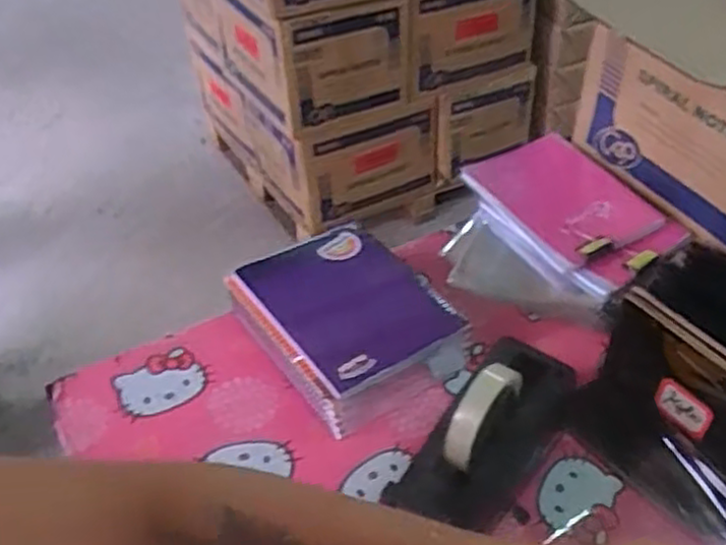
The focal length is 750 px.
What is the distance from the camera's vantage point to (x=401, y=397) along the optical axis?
2.290 feet

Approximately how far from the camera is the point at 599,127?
38.61 inches

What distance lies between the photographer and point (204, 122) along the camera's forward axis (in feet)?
9.352

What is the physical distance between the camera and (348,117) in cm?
211.6

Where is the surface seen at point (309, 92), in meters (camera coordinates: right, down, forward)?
(-0.127, -0.465, 2.051)

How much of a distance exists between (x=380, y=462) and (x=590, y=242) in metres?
0.383

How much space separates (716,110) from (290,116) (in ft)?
4.554

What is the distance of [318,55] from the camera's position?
1.954 m

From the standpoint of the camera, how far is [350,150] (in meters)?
2.165

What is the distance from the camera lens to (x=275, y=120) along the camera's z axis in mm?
2073

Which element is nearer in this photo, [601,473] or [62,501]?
[62,501]

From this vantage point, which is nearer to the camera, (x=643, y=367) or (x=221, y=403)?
(x=643, y=367)

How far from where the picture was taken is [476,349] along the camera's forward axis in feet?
2.488

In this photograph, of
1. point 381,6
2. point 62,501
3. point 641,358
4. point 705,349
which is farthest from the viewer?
point 381,6

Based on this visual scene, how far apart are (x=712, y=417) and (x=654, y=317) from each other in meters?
0.102

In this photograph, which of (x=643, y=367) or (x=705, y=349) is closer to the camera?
(x=705, y=349)

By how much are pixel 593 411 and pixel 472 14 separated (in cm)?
165.5

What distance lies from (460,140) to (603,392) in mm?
1717

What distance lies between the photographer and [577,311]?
813 mm

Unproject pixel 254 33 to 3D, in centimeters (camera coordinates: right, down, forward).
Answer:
(-25.0, -57.5, 194.1)

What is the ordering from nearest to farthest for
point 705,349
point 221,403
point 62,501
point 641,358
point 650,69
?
point 62,501, point 705,349, point 641,358, point 221,403, point 650,69

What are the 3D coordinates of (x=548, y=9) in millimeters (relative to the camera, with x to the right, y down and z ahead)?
(560, -773, 2243)

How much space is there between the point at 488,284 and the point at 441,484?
332 millimetres
